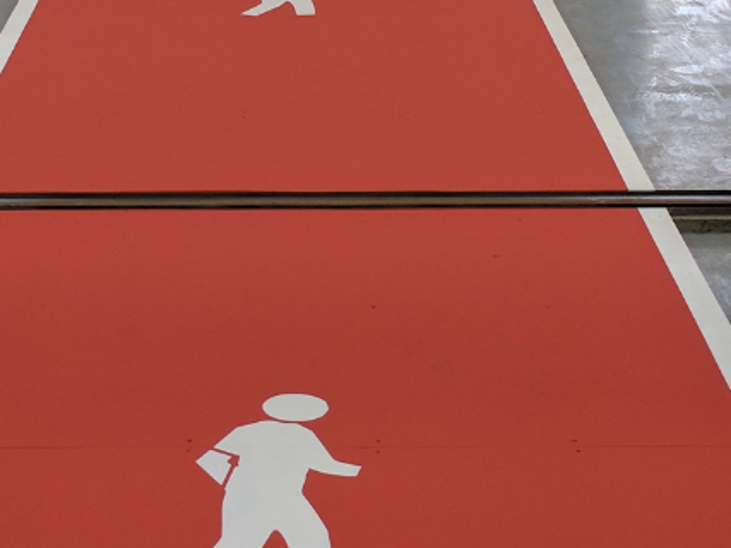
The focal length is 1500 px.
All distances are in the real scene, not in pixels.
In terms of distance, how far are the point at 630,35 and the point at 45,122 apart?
2712 millimetres

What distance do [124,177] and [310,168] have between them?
26.0 inches

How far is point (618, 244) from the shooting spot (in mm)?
4899

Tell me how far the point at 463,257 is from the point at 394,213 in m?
0.39

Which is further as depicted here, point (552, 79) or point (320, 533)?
point (552, 79)

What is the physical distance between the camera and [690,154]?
18.3 feet

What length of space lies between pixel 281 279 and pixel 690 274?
1272mm

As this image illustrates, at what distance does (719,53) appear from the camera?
661 cm

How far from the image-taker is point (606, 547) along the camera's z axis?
3.47m

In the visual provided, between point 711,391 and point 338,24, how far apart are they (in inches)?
125

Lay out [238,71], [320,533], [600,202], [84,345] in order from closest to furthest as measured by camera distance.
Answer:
[320,533], [84,345], [600,202], [238,71]

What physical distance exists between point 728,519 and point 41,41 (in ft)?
13.3

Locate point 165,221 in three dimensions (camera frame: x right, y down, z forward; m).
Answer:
(-0.66, -0.17, 4.93)

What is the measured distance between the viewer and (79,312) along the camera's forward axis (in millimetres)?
4390

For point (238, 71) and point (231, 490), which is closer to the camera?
point (231, 490)

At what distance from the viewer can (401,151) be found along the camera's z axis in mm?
5470

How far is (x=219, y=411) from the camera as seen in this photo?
155 inches

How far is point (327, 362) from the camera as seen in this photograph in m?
4.18

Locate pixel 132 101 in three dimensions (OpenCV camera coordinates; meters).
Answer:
(-0.92, -0.68, 5.86)

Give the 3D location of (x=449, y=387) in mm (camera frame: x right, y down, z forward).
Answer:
(224, 305, 4071)

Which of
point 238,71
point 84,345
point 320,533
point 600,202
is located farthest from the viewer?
point 238,71

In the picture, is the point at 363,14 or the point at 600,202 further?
the point at 363,14

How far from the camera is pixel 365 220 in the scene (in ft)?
16.3
